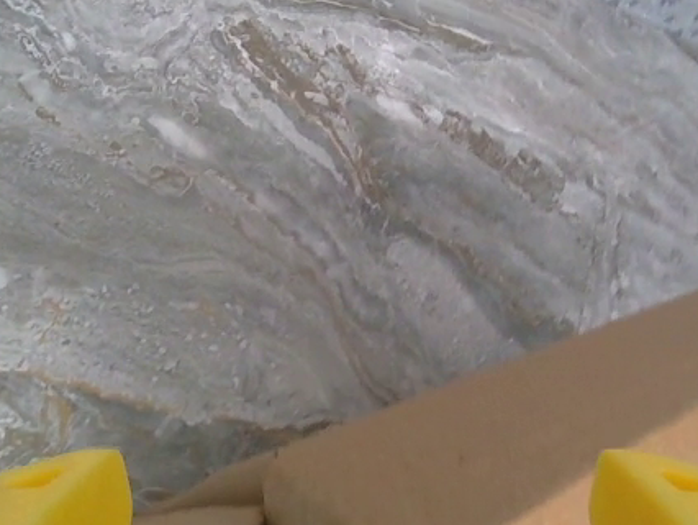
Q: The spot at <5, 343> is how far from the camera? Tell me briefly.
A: Close to 264 millimeters.
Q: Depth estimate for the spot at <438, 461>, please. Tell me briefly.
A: The spot at <438, 461> sits about 136 millimeters away.
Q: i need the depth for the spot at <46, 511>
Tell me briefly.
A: Around 72 millimeters.
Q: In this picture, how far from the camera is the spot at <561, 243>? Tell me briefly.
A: It's about 475 millimeters away.
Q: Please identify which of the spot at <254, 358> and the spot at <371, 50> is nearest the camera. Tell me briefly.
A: That's the spot at <254, 358>.
